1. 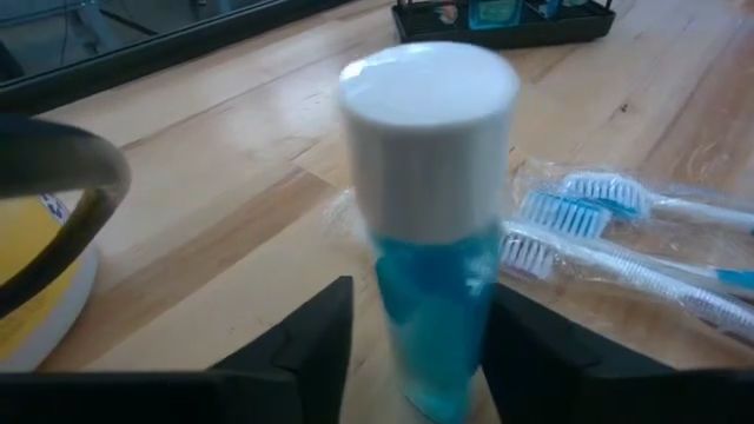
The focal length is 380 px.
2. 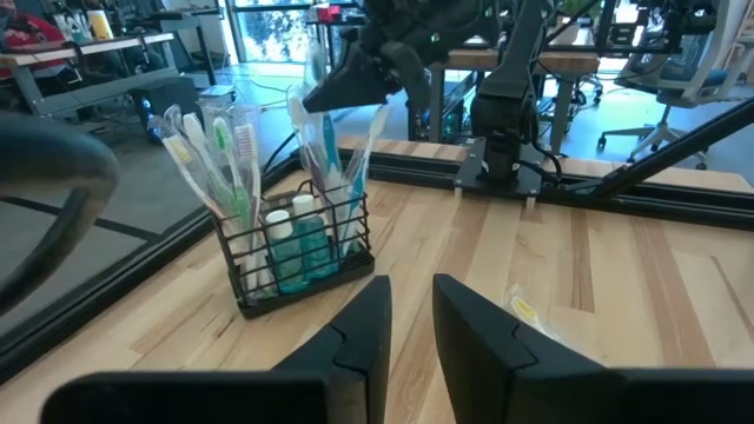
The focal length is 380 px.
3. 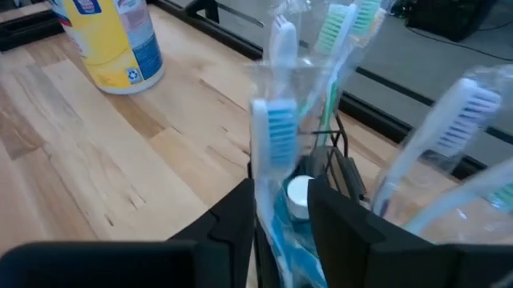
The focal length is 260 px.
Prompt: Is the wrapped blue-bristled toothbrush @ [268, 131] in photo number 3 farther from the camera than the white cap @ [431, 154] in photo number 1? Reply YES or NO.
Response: YES.

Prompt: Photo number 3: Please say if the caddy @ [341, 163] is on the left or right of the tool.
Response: Right.

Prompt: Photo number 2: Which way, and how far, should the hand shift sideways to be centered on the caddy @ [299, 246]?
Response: 93 millimeters to the left.

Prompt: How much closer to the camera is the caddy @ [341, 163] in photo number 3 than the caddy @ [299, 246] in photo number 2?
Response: 199 millimeters.

